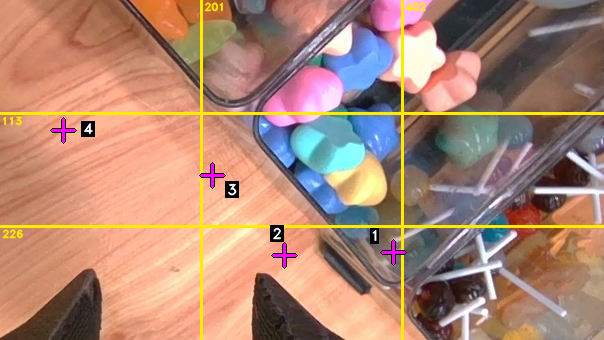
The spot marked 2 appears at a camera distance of 253 millimetres.
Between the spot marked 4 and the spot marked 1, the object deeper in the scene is the spot marked 1.
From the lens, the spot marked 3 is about 228 millimetres away.
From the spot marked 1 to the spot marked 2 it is 41 millimetres.
